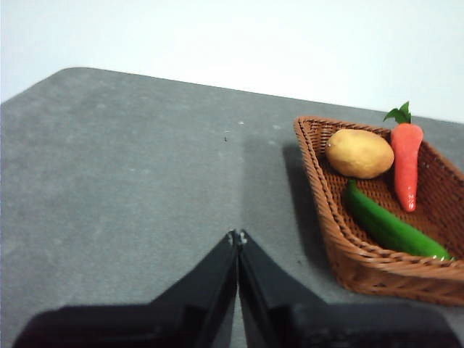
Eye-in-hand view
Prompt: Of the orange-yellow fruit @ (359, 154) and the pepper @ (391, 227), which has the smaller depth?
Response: pepper

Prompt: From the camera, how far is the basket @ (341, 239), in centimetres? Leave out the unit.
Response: 24.9

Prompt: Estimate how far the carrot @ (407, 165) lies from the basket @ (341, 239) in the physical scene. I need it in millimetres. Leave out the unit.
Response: 220

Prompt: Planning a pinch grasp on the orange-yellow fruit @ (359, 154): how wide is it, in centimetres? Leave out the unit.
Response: 8.6

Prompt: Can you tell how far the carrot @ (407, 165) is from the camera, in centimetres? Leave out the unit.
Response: 41.3

